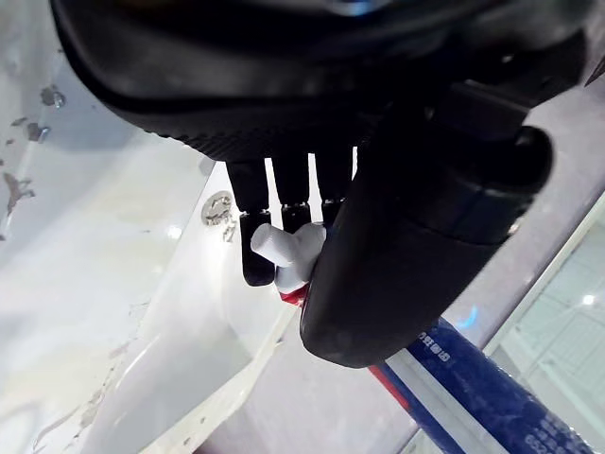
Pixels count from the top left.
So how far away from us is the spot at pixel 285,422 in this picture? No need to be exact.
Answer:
606 millimeters
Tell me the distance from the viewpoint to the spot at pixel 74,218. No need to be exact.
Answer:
133 millimeters
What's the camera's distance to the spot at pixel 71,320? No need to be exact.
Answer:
160 millimeters
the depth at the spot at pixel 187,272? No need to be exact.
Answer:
465 millimeters
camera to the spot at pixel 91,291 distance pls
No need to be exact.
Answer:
162 millimeters
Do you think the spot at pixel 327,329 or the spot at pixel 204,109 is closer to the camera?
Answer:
the spot at pixel 204,109
